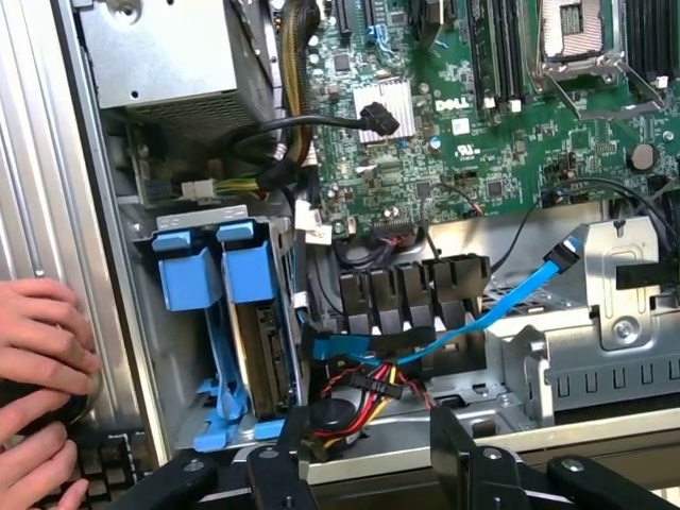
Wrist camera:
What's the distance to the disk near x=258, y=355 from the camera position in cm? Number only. 21.9
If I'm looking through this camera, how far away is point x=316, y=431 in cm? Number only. 20.7
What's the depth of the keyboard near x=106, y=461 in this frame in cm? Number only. 35.1
